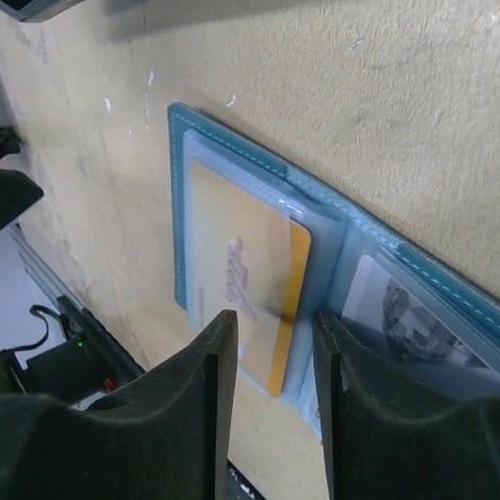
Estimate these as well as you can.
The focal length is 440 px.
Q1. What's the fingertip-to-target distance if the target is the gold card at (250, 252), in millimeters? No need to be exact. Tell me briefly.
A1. 23mm, roughly.

